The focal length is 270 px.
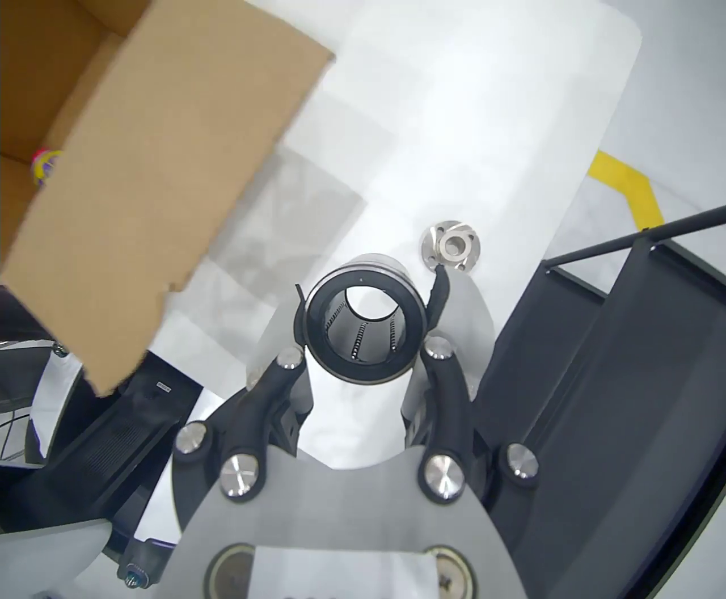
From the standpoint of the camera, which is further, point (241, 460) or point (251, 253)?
point (251, 253)

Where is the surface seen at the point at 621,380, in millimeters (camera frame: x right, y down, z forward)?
(489, 161, 446)

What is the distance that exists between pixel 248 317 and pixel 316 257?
104mm

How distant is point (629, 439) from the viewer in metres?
0.44

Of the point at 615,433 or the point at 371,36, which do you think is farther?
the point at 615,433

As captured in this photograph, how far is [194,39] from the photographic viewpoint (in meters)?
0.14

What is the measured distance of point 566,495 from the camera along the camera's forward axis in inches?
17.70

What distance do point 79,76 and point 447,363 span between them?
0.56m

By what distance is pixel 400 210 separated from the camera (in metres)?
0.29

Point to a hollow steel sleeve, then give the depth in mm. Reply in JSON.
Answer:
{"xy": [358, 340], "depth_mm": 120}

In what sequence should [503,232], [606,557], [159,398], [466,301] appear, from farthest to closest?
1. [159,398]
2. [606,557]
3. [503,232]
4. [466,301]

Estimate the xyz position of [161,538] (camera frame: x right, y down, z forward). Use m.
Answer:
(-0.425, 0.555, 0.558)

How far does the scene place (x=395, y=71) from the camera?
0.934 feet

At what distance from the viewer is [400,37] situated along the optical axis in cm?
28.2

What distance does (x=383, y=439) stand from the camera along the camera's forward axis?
0.29m

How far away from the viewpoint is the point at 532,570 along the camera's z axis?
44.3 centimetres

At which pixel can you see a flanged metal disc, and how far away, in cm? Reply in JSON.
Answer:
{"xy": [451, 247], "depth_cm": 26.0}

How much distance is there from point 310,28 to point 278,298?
320 mm

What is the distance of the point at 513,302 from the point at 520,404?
2.356 feet
